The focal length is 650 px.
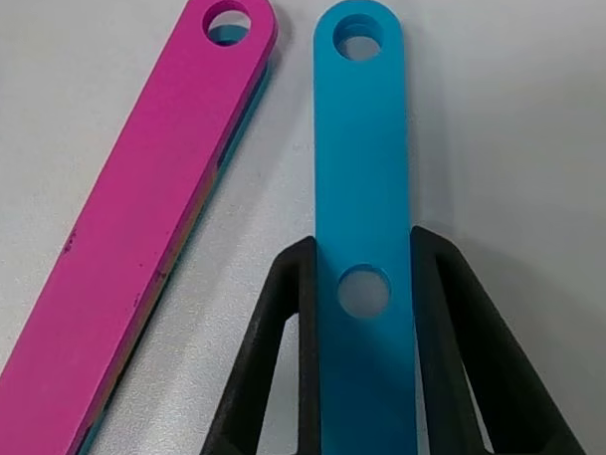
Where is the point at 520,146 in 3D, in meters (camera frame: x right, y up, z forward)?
(0.044, 0.016, 0.133)

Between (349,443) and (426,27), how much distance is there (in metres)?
0.087

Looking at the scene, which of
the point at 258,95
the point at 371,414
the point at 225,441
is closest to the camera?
the point at 225,441

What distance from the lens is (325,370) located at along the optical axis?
0.120 metres

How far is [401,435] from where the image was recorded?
116 mm

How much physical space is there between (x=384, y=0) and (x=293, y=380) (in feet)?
0.271

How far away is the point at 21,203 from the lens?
14.3 cm

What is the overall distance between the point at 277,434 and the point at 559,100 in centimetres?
8.9

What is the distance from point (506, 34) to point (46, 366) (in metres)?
0.115

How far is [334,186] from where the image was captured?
12.6cm

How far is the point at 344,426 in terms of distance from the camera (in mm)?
117

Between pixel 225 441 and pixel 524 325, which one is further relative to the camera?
pixel 524 325

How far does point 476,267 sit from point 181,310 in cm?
6.1

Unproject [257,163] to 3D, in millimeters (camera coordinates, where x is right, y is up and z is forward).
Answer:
(-10, 13, 138)

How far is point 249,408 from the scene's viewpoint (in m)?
0.093

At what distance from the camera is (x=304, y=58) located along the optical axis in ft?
0.466

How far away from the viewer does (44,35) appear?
5.91 inches

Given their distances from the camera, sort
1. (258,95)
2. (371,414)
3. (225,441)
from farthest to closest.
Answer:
(258,95), (371,414), (225,441)

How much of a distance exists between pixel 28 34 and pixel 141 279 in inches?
2.63

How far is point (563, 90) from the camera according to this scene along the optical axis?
0.134 metres

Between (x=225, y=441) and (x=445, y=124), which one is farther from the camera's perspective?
(x=445, y=124)

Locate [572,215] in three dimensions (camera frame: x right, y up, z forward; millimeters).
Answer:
(54, 2, 129)

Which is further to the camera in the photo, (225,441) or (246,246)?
(246,246)
